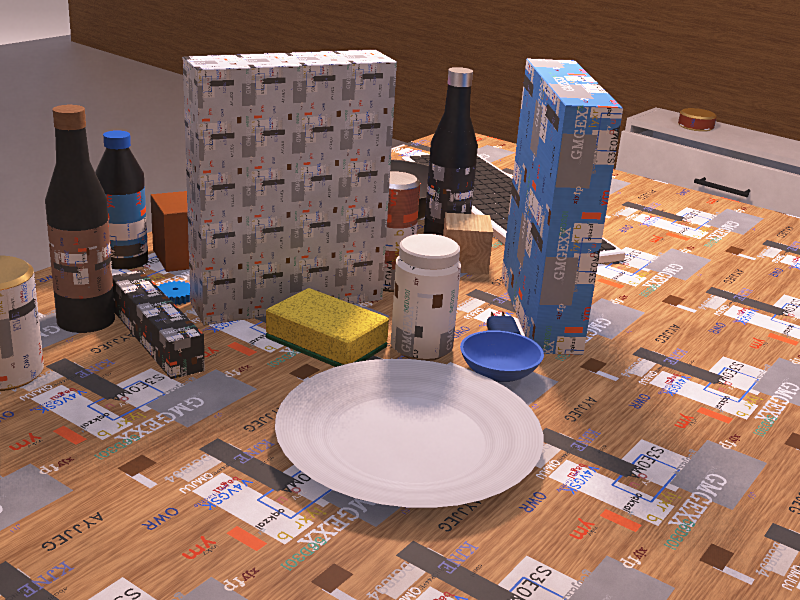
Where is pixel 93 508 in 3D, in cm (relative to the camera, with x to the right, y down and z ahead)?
(-24.3, 16.5, 80.1)

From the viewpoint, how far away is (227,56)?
40.39 inches

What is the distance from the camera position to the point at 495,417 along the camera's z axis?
3.087ft

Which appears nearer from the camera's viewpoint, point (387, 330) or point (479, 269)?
point (387, 330)

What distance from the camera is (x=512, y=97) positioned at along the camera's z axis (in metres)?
4.13

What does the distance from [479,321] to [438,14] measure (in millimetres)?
3332

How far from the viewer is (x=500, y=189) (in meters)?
1.50

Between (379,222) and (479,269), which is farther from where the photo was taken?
(479,269)

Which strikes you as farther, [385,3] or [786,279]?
[385,3]

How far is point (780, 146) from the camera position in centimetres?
231.7

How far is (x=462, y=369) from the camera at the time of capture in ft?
3.29

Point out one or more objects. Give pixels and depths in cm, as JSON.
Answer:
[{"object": "jar", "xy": [425, 297], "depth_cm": 101.1}, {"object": "sponge", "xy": [326, 328], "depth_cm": 102.6}]

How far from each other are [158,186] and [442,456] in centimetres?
316.8

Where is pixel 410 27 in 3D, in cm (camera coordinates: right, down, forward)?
(4.5, -117.3, 435.2)

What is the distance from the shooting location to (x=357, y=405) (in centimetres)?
95.6

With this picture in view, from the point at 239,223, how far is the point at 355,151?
0.14 metres

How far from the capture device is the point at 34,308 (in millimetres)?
943

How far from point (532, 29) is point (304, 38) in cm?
126.5
